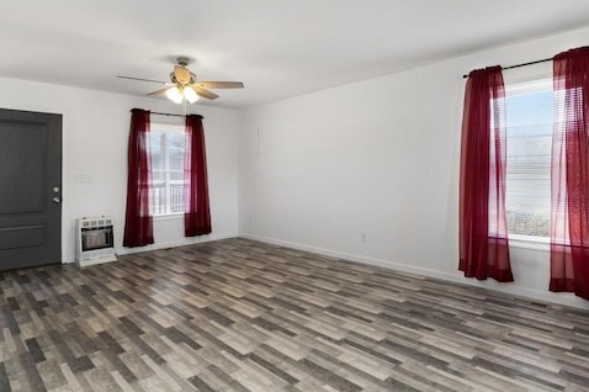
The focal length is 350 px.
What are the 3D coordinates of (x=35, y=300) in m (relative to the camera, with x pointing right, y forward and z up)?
(-2.67, 3.55, -1.07)

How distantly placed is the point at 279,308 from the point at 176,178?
371 cm

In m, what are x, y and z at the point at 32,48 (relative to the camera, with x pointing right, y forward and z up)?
(-2.68, 3.45, 1.50)

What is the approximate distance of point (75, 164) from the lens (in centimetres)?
510

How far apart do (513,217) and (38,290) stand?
5217 mm

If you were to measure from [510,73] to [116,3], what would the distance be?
380 centimetres

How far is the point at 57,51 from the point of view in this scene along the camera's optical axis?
11.6 ft

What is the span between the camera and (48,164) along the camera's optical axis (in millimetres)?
4853

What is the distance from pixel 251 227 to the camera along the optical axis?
699 centimetres

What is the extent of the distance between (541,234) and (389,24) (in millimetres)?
2582

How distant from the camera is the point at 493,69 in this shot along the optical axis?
379 centimetres

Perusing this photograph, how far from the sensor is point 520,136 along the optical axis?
3.76m

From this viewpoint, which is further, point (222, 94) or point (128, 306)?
point (222, 94)

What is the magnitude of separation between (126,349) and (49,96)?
160 inches

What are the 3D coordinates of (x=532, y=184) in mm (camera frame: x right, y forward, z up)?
(2403, 3719, 123)

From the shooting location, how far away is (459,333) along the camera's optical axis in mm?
2971

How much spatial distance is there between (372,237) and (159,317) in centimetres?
300

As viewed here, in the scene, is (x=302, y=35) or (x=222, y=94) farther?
(x=222, y=94)

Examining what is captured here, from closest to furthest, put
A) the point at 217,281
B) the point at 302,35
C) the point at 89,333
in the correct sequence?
the point at 89,333 < the point at 302,35 < the point at 217,281

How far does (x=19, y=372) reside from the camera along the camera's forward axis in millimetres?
2252

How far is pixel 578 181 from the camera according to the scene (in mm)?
3310

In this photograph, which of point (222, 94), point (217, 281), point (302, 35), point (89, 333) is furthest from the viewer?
point (222, 94)
